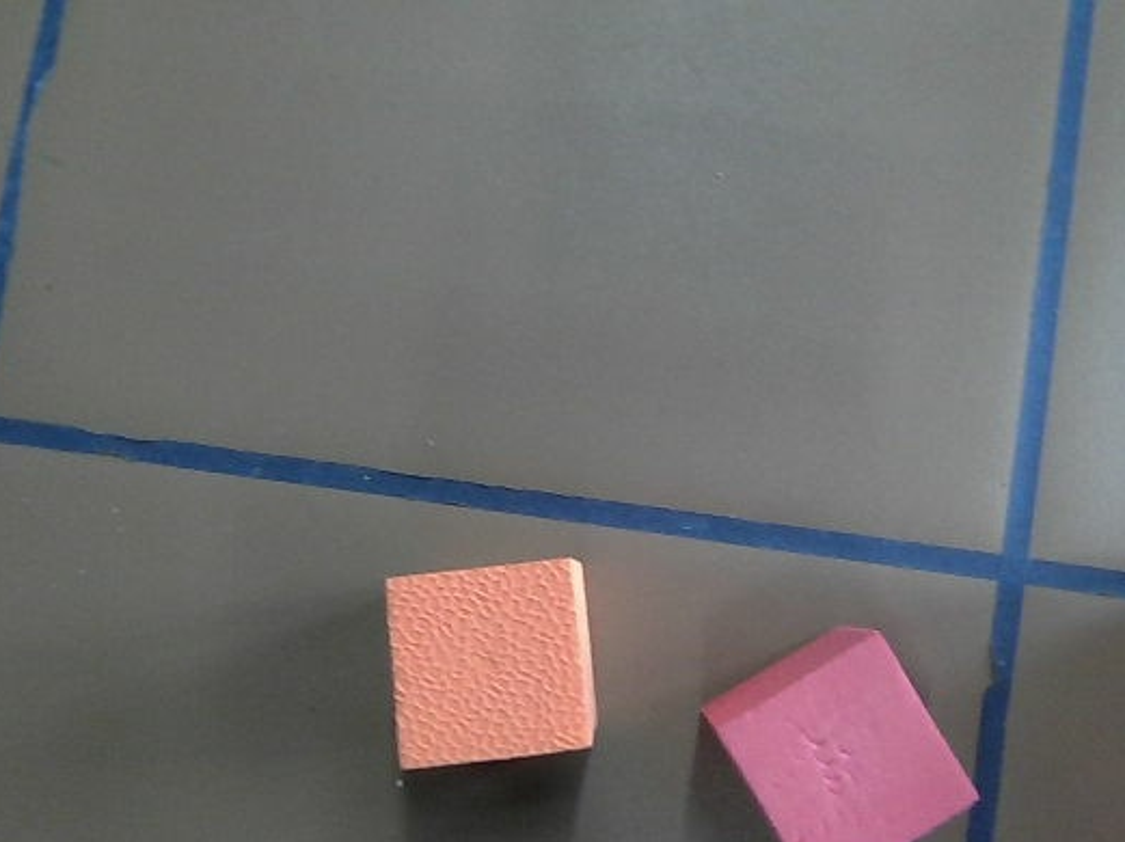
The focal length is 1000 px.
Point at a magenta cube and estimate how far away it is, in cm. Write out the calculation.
Position in the image: (836, 745)
Edge pixels: (760, 803), (922, 705)
Size in pixels = √((922 - 760)² + (803 - 705)²) = 189 px
Real size ≈ 5.9 cm
Depth = focal length × real size / size in pixels = 1000 × 5.9 / 189 = 31.2 cm
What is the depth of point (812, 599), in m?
0.372
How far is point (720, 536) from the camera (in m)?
0.374
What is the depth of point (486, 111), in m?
0.387
